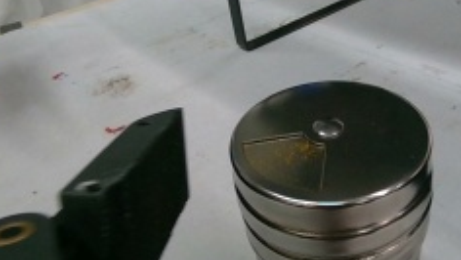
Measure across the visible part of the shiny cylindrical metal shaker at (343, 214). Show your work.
Physical size: about 3.5 cm
Edges: (243, 214), (426, 214)
Size in pixels = 426 - 243 = 183 px
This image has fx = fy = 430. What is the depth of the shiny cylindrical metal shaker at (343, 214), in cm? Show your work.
Depth = focal length * physical size / size in pixels = 430 * 3.5 / 183 = 8.2 cm
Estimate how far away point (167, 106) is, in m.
0.249
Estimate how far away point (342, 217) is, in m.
0.070
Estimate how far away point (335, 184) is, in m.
0.072
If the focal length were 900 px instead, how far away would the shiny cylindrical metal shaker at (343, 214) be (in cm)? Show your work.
Depth = focal length * physical size / size in pixels = 900 * 3.5 / 183 = 17.2 cm
